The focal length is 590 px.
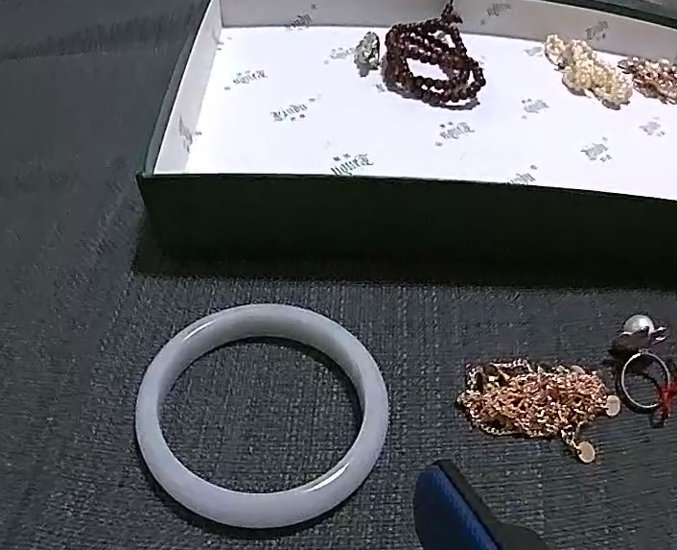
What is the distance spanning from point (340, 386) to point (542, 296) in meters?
0.08

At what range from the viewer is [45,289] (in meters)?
0.19

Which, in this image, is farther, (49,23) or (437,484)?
(49,23)

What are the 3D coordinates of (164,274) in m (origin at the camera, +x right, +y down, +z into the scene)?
(-0.059, -0.001, 0.195)

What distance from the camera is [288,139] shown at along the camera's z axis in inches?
9.93

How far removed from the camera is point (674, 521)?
14.3 centimetres

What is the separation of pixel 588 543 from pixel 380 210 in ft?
0.39

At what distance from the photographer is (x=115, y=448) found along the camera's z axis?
0.15m

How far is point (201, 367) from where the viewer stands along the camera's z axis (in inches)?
6.69

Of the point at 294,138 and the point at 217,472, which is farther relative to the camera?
the point at 294,138

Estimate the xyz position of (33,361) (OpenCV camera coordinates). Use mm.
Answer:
(-95, 27, 166)

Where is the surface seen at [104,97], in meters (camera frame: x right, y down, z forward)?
(-0.118, -0.095, 0.282)

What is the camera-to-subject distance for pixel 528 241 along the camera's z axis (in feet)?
0.65

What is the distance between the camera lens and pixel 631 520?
0.14 metres

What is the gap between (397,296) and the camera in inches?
7.66

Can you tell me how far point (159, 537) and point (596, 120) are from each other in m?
0.28

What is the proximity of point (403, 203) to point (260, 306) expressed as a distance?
0.182 feet

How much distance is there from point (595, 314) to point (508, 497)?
78 mm

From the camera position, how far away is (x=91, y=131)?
25.9cm

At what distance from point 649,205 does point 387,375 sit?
0.11m

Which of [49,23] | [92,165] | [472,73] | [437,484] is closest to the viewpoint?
[437,484]

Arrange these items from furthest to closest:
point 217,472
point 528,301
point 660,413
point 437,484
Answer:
1. point 528,301
2. point 660,413
3. point 217,472
4. point 437,484

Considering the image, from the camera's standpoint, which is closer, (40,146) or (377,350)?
(377,350)
